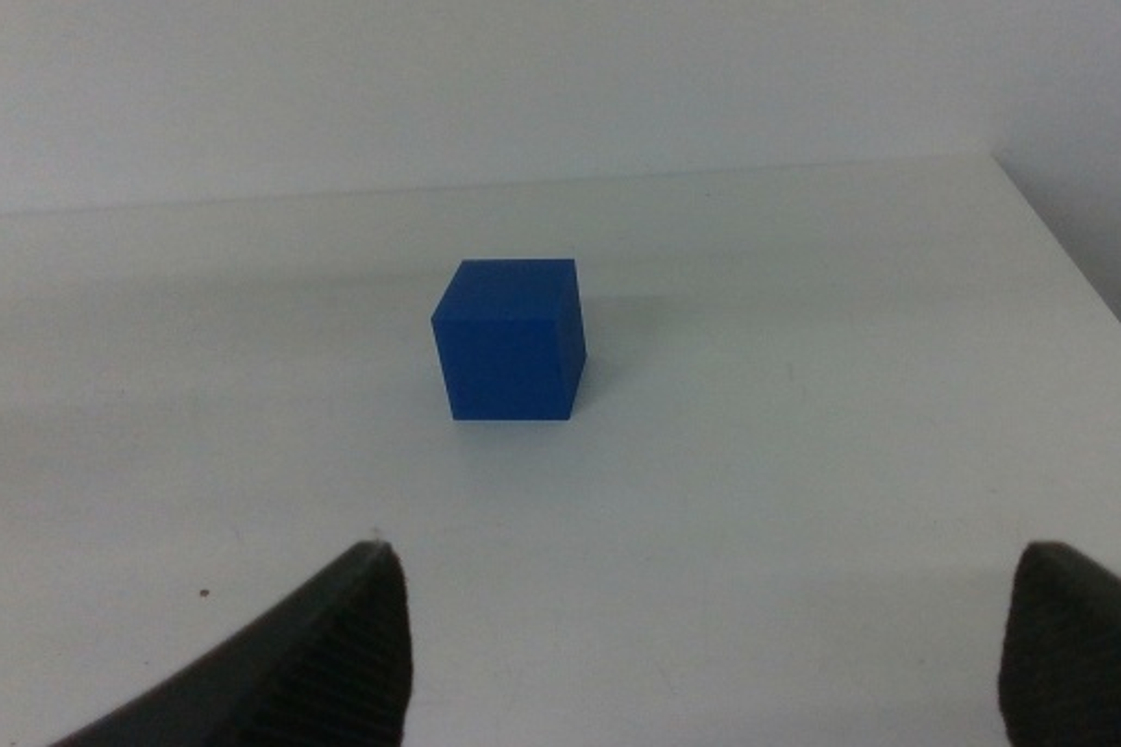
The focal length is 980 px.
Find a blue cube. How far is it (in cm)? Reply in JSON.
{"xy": [510, 343], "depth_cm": 38.9}
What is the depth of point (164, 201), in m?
0.633
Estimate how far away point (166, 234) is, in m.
0.595
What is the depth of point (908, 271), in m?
0.504
